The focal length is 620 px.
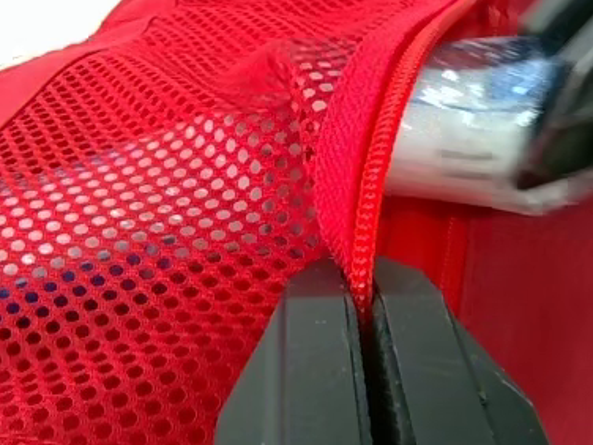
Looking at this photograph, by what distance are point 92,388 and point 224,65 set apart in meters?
0.107

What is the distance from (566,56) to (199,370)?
93mm

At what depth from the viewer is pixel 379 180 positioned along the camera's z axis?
3.53 inches

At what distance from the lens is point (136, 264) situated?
0.125 metres

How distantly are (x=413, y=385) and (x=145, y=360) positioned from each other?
59mm

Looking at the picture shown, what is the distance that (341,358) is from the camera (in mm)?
66

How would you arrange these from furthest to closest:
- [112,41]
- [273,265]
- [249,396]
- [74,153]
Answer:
[112,41] > [74,153] > [273,265] > [249,396]

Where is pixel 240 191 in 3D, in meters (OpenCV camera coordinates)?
(-0.012, -0.006, 0.131)

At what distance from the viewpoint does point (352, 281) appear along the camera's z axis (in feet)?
0.261

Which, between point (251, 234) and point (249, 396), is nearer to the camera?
point (249, 396)

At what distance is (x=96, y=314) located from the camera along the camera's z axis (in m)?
0.118

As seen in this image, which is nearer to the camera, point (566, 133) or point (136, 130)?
point (566, 133)

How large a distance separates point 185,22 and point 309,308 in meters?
0.158

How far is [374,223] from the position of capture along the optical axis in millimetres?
86

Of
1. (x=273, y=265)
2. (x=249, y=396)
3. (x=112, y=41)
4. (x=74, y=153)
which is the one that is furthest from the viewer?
(x=112, y=41)

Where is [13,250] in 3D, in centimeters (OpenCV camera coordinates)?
(-5.9, 0.6, 13.0)

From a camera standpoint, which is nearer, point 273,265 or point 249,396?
point 249,396

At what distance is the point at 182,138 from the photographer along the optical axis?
147mm

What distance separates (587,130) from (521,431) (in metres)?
0.077

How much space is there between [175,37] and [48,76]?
0.136 ft

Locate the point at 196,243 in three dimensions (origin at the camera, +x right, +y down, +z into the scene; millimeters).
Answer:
(-20, 4, 125)

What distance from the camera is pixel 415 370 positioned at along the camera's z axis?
0.065 m

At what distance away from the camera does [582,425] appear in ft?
0.361
